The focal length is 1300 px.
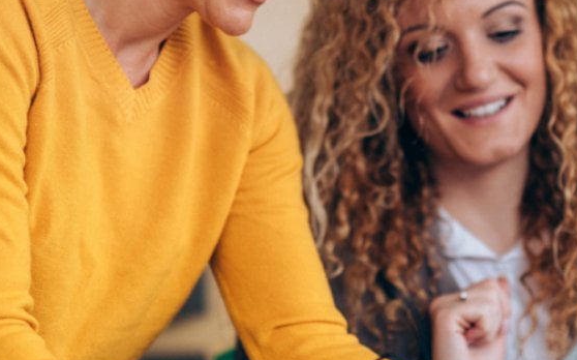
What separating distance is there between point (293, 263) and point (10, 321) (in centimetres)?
38

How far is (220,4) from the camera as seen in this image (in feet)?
4.22

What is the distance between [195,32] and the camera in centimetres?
140

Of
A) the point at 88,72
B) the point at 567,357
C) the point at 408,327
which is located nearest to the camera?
the point at 567,357

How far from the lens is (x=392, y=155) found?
71.6 inches

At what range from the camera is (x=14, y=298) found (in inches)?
41.1

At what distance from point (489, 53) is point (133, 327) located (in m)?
0.69

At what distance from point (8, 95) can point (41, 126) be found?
68mm

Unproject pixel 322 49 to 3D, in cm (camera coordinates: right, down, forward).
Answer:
(5, -19, 189)

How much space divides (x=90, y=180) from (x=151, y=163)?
0.27 ft

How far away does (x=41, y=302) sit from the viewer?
125 cm

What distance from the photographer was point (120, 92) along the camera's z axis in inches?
51.2

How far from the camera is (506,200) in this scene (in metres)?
1.82

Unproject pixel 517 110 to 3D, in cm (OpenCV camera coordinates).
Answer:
(32, -10, 178)

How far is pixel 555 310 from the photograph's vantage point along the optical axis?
1.71 m

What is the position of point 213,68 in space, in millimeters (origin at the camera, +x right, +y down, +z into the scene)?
(-81, -120, 1418)

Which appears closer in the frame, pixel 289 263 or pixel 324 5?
pixel 289 263

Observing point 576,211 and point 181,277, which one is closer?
point 181,277

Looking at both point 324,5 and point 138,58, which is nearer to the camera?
point 138,58

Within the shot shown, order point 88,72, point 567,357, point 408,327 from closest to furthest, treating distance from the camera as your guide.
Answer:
point 567,357 → point 88,72 → point 408,327

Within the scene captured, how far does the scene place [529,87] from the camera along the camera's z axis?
1.80m

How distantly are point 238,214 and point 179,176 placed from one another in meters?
0.09

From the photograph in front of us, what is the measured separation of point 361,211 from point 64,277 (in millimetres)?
614
